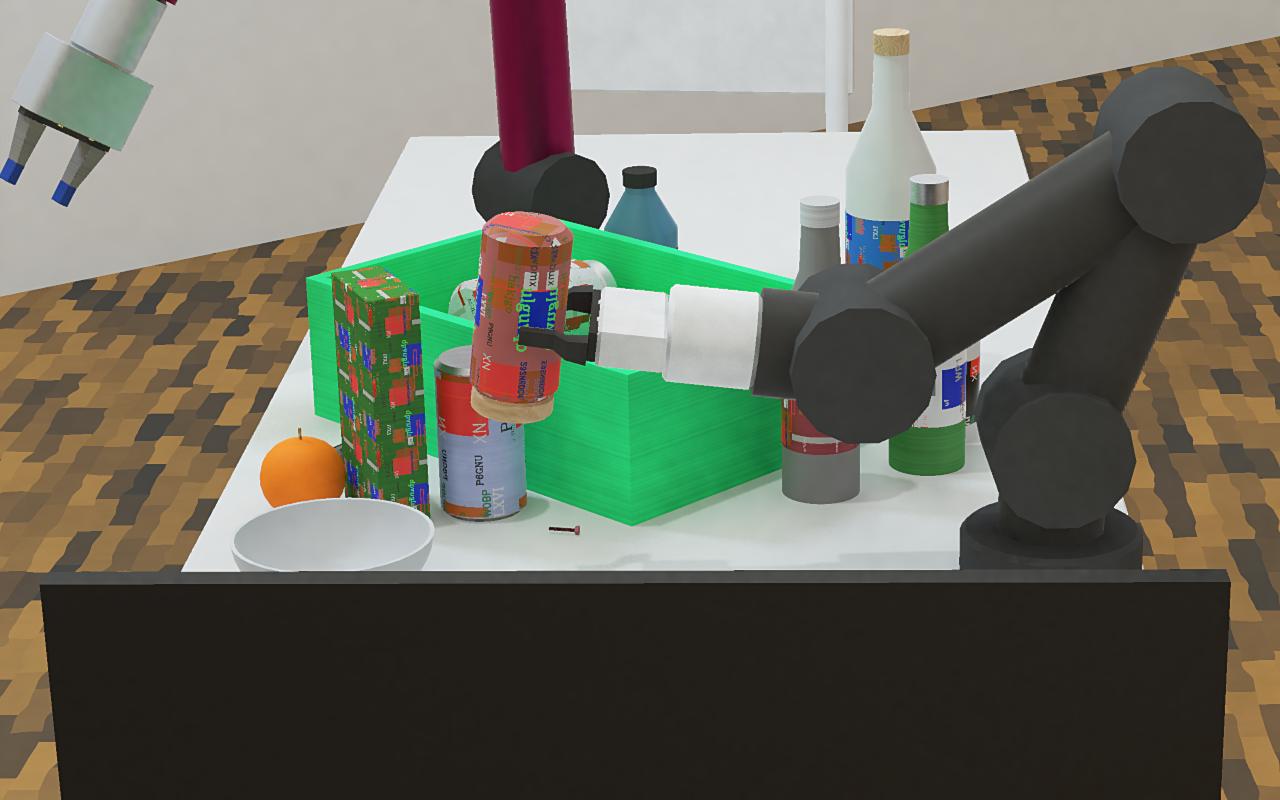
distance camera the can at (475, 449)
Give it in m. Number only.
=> 2.15
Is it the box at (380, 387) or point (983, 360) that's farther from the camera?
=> point (983, 360)
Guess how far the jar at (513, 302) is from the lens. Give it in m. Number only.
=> 1.95
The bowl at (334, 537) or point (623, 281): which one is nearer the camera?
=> bowl at (334, 537)
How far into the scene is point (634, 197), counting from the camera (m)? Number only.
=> 2.48
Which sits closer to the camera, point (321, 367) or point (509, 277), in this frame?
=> point (509, 277)
